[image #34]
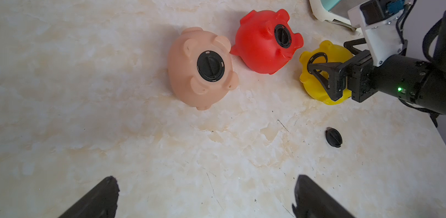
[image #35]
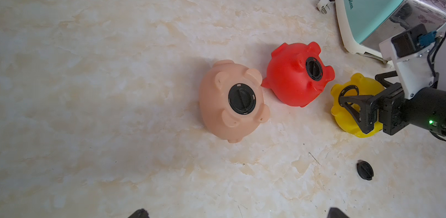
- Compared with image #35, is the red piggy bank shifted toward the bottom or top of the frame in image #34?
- top
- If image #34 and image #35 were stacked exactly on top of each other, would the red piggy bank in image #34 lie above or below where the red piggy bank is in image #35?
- above
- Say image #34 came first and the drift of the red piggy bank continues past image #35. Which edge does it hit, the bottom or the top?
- the bottom
